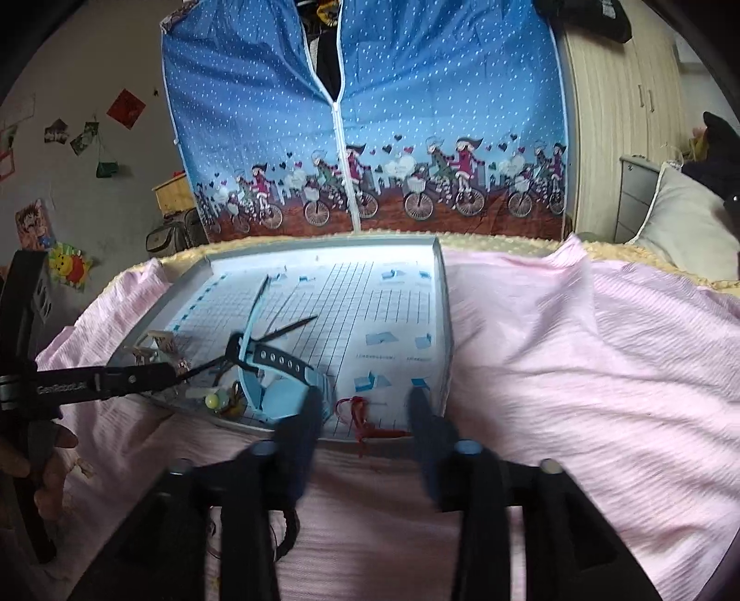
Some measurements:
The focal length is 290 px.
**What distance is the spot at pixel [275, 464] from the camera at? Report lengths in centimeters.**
Approximately 7.5 centimeters

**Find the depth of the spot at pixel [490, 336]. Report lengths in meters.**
Approximately 0.208 meters

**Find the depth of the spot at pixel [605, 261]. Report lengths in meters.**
Approximately 0.283 meters

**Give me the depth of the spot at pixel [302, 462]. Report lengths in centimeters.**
Approximately 7.8 centimeters

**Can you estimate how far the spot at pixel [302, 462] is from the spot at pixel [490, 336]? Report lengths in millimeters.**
Approximately 178 millimeters

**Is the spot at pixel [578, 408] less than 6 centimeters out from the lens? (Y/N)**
N

